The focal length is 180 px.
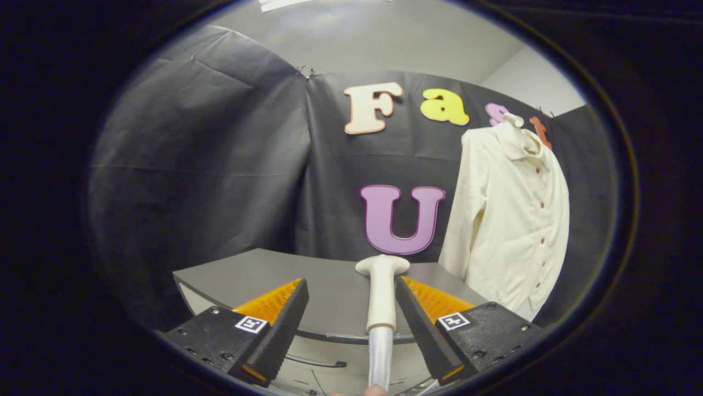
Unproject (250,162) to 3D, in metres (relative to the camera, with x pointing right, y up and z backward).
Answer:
(-0.311, 0.144, -0.453)

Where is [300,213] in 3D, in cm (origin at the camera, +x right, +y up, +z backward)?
(-19.9, -3.3, -62.6)

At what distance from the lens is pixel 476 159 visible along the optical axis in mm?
300

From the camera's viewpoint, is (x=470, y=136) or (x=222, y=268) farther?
(x=470, y=136)

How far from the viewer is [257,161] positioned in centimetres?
47.5

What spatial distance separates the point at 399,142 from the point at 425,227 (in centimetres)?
39.2

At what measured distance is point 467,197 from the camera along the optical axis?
0.30 meters

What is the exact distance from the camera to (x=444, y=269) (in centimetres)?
35.5

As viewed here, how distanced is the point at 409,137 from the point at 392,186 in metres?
0.24

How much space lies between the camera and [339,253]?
0.71 metres

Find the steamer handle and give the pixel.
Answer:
[381, 297]

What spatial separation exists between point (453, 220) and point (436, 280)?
15.2 centimetres

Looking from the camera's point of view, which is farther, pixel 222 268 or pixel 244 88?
pixel 244 88

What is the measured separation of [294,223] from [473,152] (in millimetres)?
599

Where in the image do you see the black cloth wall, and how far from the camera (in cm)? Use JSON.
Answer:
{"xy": [219, 165], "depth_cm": 36.5}

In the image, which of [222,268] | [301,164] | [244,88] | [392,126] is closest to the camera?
[222,268]

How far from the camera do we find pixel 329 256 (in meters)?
0.70

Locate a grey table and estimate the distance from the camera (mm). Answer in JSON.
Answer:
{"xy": [329, 286], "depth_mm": 272}

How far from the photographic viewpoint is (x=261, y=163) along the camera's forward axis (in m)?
0.49

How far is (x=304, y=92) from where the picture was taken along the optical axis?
26.67 inches

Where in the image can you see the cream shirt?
(511,220)
